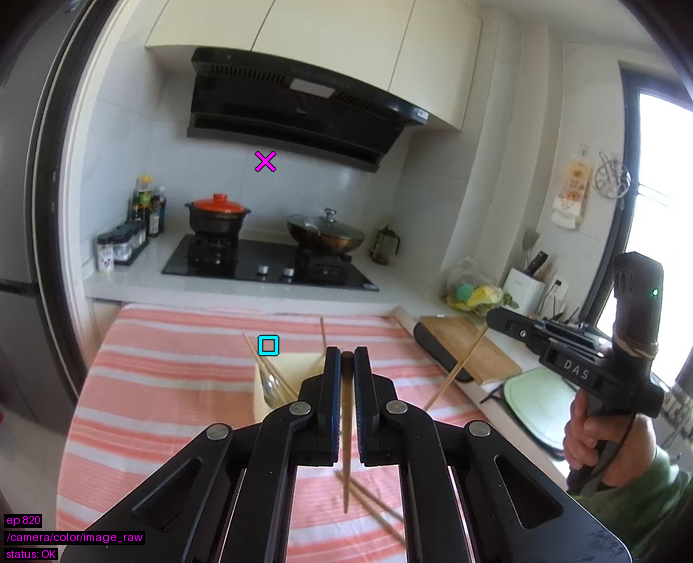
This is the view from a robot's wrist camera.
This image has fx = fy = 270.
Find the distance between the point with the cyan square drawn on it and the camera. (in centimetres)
61.9 cm

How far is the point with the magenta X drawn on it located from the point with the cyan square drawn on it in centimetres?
84.8 cm

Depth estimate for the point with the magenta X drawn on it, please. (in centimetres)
106.6 cm

